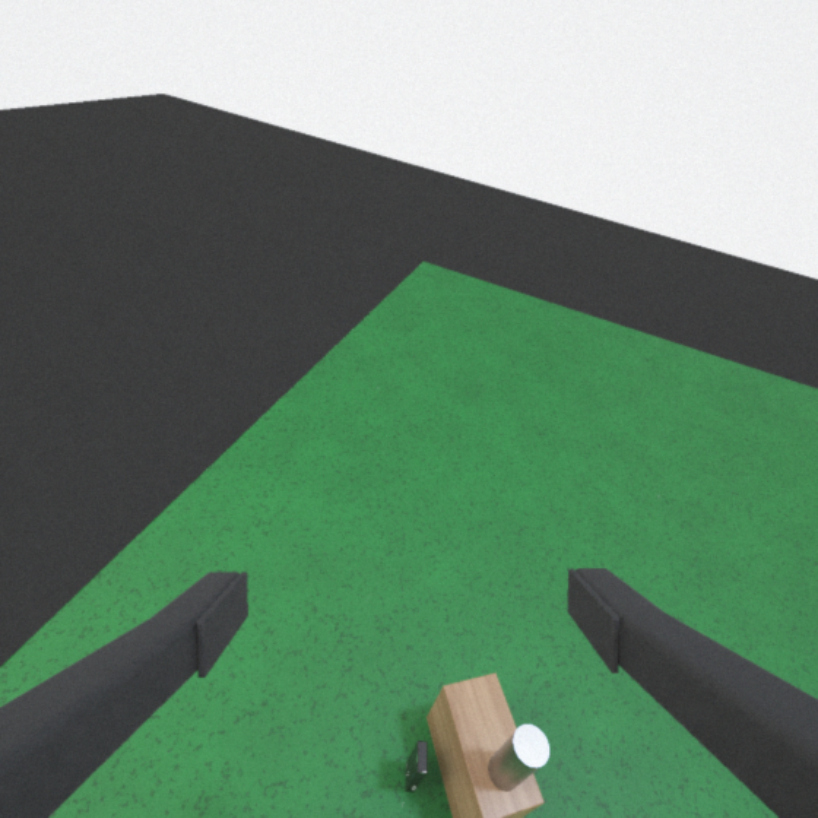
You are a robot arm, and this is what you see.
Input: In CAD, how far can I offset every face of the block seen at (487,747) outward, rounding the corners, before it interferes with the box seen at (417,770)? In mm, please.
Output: roughly 17 millimetres
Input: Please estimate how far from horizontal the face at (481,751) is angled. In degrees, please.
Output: roughly 1 degree
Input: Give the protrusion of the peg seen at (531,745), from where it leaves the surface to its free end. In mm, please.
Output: roughly 51 millimetres
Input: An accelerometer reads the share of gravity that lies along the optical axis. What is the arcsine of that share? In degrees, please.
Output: roughly 40 degrees
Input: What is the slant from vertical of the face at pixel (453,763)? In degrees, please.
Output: roughly 0 degrees
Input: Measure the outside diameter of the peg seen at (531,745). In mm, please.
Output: roughly 19 millimetres
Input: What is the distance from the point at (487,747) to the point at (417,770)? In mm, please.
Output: roughly 45 millimetres
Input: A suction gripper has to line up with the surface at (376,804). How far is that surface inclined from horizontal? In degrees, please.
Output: roughly 0 degrees
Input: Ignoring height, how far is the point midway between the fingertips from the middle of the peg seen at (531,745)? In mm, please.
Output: roughly 94 millimetres
